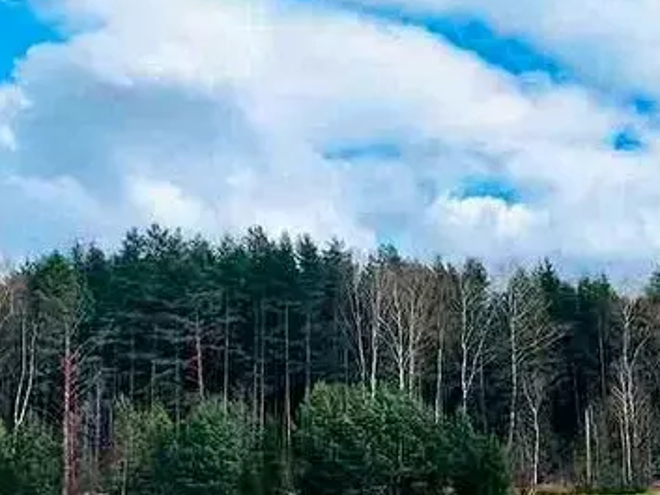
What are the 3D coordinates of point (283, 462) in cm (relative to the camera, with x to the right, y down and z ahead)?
(-253, 1266, 7429)

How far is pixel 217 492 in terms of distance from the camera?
234 feet

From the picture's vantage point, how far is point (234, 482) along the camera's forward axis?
71.8 meters

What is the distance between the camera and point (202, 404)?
242 ft

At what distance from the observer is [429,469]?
233 ft

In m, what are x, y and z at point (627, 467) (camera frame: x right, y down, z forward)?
(17.82, 13.36, 72.64)

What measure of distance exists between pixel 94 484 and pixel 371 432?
2136 centimetres

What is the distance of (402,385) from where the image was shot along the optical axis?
75.9m

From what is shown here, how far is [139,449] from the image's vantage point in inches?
2936

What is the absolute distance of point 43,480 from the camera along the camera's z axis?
2907 inches

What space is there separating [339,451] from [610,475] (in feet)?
53.3

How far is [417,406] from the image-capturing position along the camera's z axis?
72.6 metres

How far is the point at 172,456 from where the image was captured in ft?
236

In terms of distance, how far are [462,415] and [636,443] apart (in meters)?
12.2

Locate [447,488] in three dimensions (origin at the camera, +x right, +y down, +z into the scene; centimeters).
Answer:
(693, 1407, 7191)
